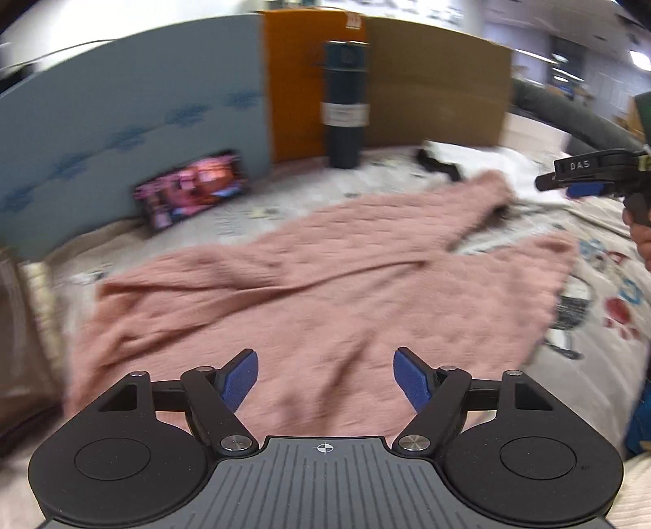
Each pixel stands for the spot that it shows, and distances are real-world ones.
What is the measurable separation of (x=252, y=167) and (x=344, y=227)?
0.222 meters

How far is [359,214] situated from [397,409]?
232 millimetres

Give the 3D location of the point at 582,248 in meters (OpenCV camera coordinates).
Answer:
(0.372, -0.047, 0.325)

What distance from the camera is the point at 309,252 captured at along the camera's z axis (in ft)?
0.995

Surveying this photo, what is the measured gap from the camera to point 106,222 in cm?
33.1

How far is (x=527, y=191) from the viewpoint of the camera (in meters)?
0.404

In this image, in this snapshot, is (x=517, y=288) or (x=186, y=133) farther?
(x=186, y=133)

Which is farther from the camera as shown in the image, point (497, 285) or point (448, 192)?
point (448, 192)

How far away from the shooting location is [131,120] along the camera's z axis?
0.933ft

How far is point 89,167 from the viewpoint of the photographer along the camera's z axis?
10.84 inches

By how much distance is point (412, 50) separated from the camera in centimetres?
44.9

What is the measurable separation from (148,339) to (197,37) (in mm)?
370

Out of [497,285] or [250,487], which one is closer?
[250,487]

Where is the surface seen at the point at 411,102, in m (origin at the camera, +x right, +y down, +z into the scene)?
(0.173, -0.366, 0.530)

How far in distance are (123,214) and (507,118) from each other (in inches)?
33.50

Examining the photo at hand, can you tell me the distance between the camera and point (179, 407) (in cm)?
8.3

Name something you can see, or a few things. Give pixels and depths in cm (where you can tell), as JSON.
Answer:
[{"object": "printed bed cover", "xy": [602, 285]}, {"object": "pink knitted sweater", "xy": [309, 277], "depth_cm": 27.7}, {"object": "dark cylindrical flask", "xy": [345, 106], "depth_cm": 41.9}, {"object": "orange box", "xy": [297, 81], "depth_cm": 43.6}, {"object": "brown cardboard panel", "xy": [440, 81], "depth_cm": 50.7}]

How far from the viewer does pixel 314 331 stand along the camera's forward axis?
232 millimetres
